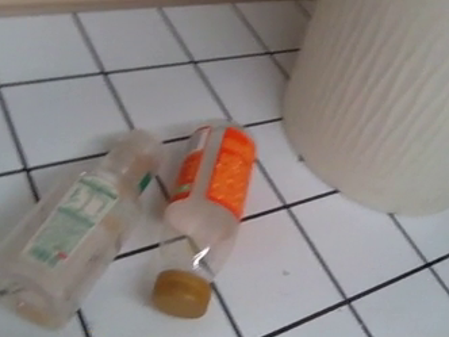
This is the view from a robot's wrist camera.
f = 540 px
Q: will need to grip the green label @ [93, 196], how wide is it
(Unit: cm) Format: JSON
A: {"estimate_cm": 2.8}
Q: the depth at the green label @ [93, 196] (cm)? Format: JSON
A: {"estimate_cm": 36.4}
